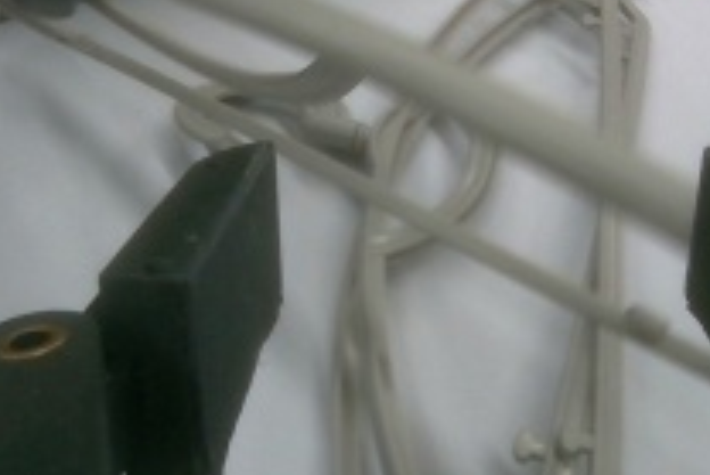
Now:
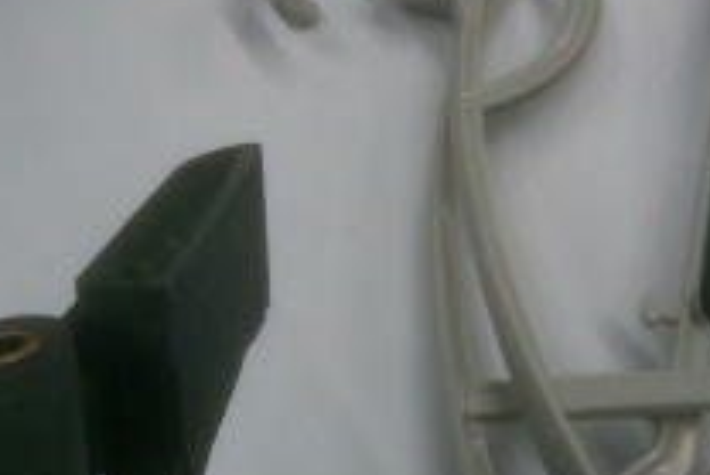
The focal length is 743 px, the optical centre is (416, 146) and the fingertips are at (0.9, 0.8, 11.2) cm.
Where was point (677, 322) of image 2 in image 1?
[543, 459]
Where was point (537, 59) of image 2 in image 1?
[440, 205]
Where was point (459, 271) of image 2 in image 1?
[355, 411]
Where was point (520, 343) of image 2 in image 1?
out of view
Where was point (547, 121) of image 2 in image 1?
[445, 263]
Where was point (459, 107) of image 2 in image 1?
[364, 253]
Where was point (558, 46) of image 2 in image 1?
[460, 190]
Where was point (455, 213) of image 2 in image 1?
[356, 353]
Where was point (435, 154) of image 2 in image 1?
[340, 299]
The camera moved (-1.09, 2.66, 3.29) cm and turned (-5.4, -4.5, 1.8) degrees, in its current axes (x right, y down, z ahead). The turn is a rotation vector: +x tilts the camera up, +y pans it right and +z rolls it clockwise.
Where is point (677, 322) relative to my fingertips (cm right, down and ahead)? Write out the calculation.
In image 1: (543, 459)
Lens distortion: small
Corrected for the turn = (543, 459) rotated by (5.4, 4.5, -1.8) degrees = (607, 379)
Disparity in x = 607 - 677 = -70 px
Pixels from centre = 607 - 416 = 191 px
Depth = (focal length * move right - pixels from centre * move ahead) / disparity = (743 * (-1.09) - 191 * 3.29) / (-70) = (-809.87 - 628.39) / (-70) = -1438.26 / (-70) = 20.5 cm
Right of the camera = (x - centre x) * depth / focal length = (677 - 416) * 20.5 / 743 = 7.2 cm
Down from the camera = (y - centre y) * depth / focal length = (322 - 146) * 20.5 / 743 = 4.9 cm
Offset = (right, down, depth) - fingertips = (7.2, 4.9, 20.5) - (0.9, 0.8, 11.2) = (6.3, 4.1, 9.3) cm
Between the fingers? no
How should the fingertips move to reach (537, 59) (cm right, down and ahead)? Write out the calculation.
In image 1: (440, 205)
Lens distortion: small
Corrected for the turn = (440, 205) rotated by (5.4, 4.5, -1.8) degrees = (499, 133)
Disparity in y = 133 - 59 = 74 px
Pixels from centre = 133 - 146 = -13 px
Depth = (focal length * move down - pixels from centre * move ahead) / disparity = (743 * 2.66 - (-13) * 3.29) / 74 = (1976.38 - (-42.77)) / 74 = 2019.15 / 74 = 27.3 cm
Right of the camera = (x - centre x) * depth / focal length = (537 - 416) * 27.3 / 743 = 4.4 cm
Down from the camera = (y - centre y) * depth / focal length = (59 - 146) * 27.3 / 743 = -3.2 cm
Offset = (right, down, depth) - fingertips = (4.4, -3.2, 27.3) - (0.9, 0.8, 11.2) = (3.5, -4.0, 16.1) cm
Between the fingers? no
